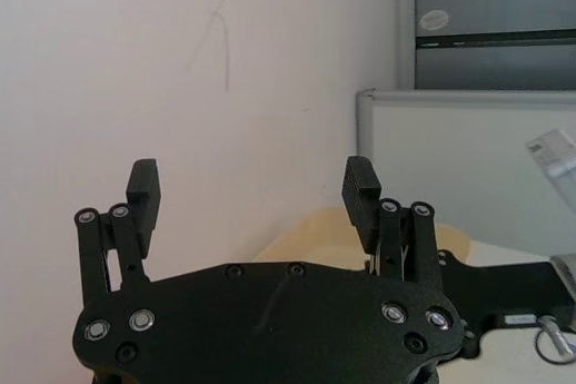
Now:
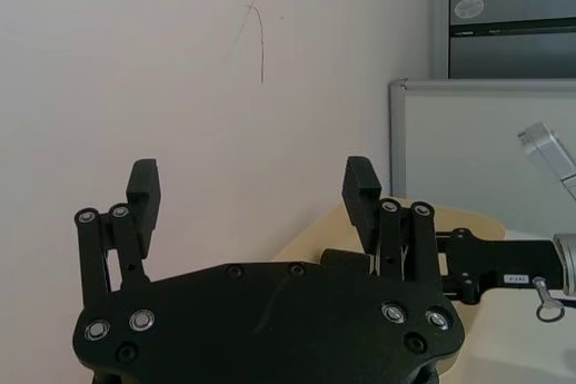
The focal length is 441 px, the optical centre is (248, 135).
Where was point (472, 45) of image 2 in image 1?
[438, 56]
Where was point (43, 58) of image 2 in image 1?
out of view
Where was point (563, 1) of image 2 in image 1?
[522, 15]
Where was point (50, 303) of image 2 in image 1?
out of view
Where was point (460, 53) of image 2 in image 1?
[426, 64]
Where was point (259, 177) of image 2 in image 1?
[224, 188]
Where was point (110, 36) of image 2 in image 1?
[63, 39]
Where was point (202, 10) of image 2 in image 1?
[164, 15]
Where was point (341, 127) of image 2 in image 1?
[309, 136]
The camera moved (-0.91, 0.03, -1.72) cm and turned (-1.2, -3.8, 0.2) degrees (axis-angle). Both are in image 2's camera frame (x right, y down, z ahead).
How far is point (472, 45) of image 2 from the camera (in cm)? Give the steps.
Match in image 1: (438, 56)
Lens distortion: small
Without the rotation = (438, 56) rotated by (1.2, 3.8, -0.2) degrees = (474, 43)
Parallax in x = 474 − 472 = 2 px, too small to triangulate
Depth ≈ 110.6 cm
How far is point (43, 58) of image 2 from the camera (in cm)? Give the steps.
Match in image 1: out of view, so can't triangulate
Depth ≈ 38.6 cm
